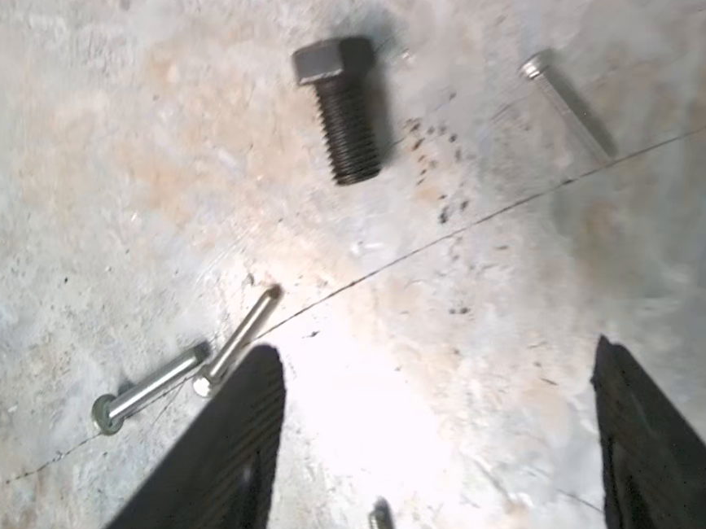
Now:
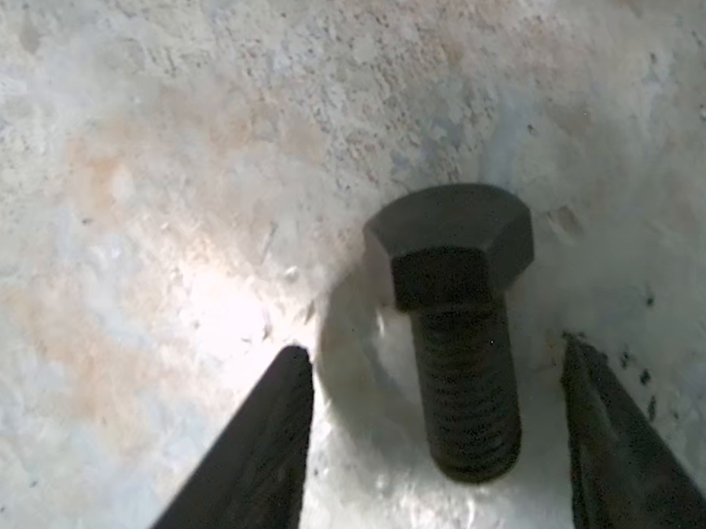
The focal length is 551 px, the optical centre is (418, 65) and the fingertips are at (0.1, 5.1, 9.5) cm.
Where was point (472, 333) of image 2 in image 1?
[339, 93]
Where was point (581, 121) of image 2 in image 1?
[411, 4]
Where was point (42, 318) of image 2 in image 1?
[132, 155]
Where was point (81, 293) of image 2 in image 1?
[152, 138]
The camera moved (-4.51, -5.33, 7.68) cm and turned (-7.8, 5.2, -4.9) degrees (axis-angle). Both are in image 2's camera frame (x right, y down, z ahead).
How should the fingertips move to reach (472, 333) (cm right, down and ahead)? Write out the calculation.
Same point in image 1: (339, 93)
Lens distortion: small
With the camera's turn undone = (339, 93) rotated by (7.8, -5.2, 4.9) degrees = (288, 9)
Disparity in y = 9 - 333 = -324 px
Pixels from centre = 9 - 65 = -56 px
Depth = (focal length * move down - pixels from centre * move ahead) / disparity = (551 * (-5.33) - (-56) * 7.68) / (-324) = (-2936.83 - (-430.08)) / (-324) = -2506.75 / (-324) = 7.7 cm
Right of the camera: about 0.8 cm
Down from the camera: about 3.5 cm
Offset = (right, down, depth) - fingertips = (0.8, 3.5, 7.7) - (0.1, 5.1, 9.5) = (0.7, -1.6, -1.8) cm
Is that point where the fingertips would close? no
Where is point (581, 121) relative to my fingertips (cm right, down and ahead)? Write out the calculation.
Same point in image 1: (411, 4)
Lens distortion: small
With the camera's turn undone = (411, 4) rotated by (7.8, -5.2, 4.9) degrees = (369, -77)
Disparity in x = 369 - 581 = -212 px
Pixels from centre = 369 - 418 = -49 px
Depth = (focal length * move right - pixels from centre * move ahead) / disparity = (551 * (-4.51) - (-49) * 7.68) / (-212) = (-2485.01 - (-376.32)) / (-212) = -2108.69 / (-212) = 9.9 cm
Right of the camera = (x - centre x) * depth / focal length = (581 - 418) * 9.9 / 551 = 2.9 cm
Down from the camera = (y - centre y) * depth / focal length = (121 - 65) * 9.9 / 551 = 1.0 cm
Offset = (right, down, depth) - fingertips = (2.9, 1.0, 9.9) - (0.1, 5.1, 9.5) = (2.8, -4.1, 0.4) cm
Is that point where the fingertips would close? no
